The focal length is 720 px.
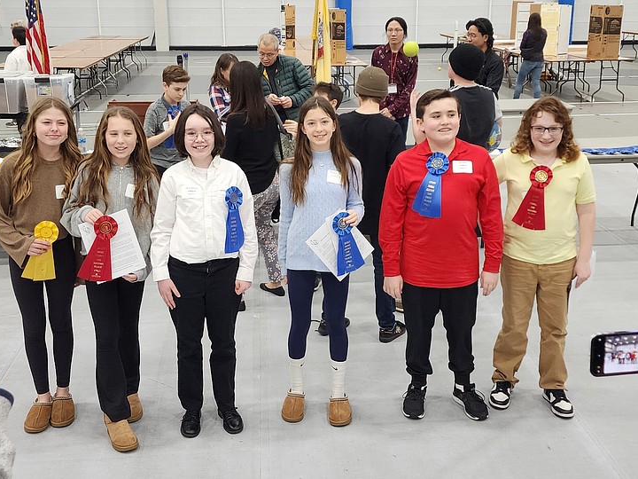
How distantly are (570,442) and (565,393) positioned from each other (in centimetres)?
39

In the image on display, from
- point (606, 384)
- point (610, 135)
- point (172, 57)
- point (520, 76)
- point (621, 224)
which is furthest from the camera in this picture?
point (172, 57)

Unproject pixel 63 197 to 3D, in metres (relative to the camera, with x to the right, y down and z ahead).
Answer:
(-1.14, -0.19, 3.18)

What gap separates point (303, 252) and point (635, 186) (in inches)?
199

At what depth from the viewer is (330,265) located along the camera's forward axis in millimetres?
3263

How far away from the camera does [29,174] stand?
314 cm

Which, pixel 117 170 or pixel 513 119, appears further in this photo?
pixel 513 119

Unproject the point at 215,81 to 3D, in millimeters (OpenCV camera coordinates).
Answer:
(-732, -1121, 5090)

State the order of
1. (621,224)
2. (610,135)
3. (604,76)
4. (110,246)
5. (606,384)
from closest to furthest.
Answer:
(110,246) < (606,384) < (621,224) < (610,135) < (604,76)

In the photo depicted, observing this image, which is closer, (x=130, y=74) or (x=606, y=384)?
(x=606, y=384)

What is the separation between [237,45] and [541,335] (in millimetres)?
17338

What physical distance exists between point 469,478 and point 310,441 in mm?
725

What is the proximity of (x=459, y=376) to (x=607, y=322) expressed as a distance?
1471 mm

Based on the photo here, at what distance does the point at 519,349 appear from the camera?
11.6 feet

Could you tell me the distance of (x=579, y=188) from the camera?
332cm

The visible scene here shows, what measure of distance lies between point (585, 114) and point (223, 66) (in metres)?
7.65

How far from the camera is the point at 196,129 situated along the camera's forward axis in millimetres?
3107

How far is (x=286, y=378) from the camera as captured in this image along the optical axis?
385 centimetres

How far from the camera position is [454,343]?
3.40 metres

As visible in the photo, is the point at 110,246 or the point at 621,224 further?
the point at 621,224

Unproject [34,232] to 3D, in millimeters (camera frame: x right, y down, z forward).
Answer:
(-1263, -29, 3170)

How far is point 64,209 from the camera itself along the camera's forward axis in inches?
123

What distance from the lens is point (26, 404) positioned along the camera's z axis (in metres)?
3.59
